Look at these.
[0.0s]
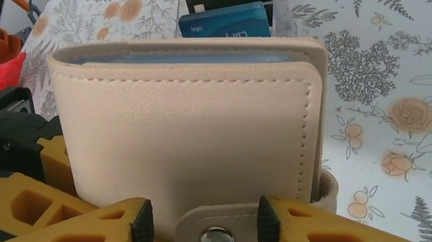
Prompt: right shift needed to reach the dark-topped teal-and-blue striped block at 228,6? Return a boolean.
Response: true

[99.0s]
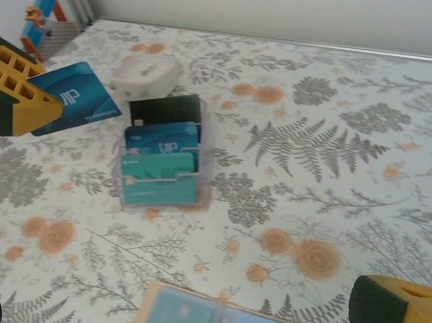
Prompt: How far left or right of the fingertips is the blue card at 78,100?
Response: Measured sideways from the fingers, the position of the blue card at 78,100 is 71 millimeters to the left.

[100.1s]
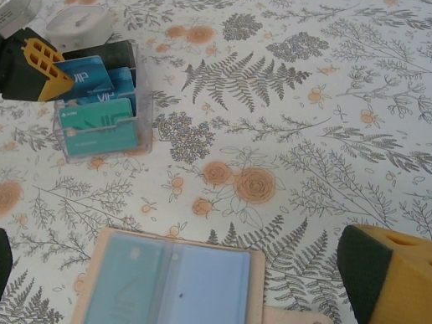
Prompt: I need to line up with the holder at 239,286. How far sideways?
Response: Measured sideways from the fingers, the position of the holder at 239,286 is 55 millimeters to the right.

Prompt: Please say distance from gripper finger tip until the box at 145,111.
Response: The gap between the jaw tips and the box at 145,111 is about 316 millimeters.

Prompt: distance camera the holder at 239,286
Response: Measured from the camera, the holder at 239,286 is 272 millimeters away.

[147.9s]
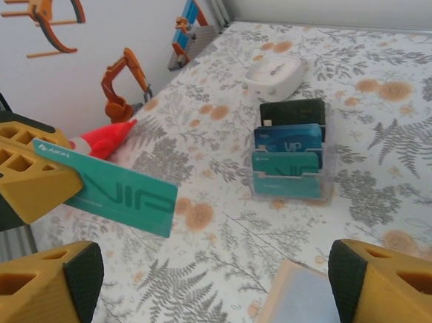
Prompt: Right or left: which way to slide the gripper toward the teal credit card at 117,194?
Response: Compared with the jaws, the teal credit card at 117,194 is off to the left.

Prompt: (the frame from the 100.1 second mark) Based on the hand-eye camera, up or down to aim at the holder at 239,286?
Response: In my own camera frame, to point at the holder at 239,286 I have to go down.

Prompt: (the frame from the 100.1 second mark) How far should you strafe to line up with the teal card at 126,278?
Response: With respect to the gripper tips, the lateral displacement of the teal card at 126,278 is 43 millimeters to the left.

